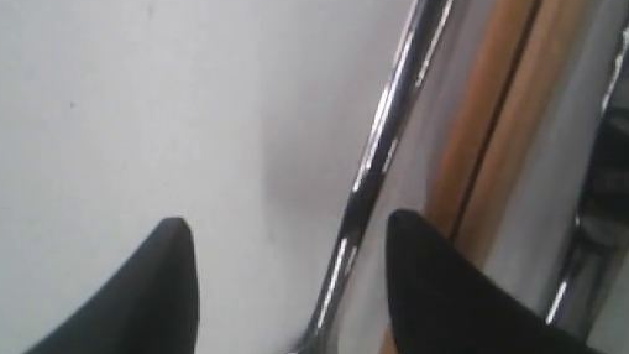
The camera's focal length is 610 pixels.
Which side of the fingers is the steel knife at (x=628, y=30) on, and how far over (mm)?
63 millimetres to the right.
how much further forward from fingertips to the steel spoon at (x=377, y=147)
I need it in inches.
1.0 inches.
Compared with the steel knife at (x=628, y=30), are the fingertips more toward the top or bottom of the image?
Bottom.
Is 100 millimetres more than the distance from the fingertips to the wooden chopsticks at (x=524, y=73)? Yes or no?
Yes.
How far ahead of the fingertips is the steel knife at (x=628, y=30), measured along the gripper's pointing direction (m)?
0.011 metres.
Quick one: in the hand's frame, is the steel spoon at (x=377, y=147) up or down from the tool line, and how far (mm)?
24 millimetres up.
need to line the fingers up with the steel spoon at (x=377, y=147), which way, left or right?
Right.
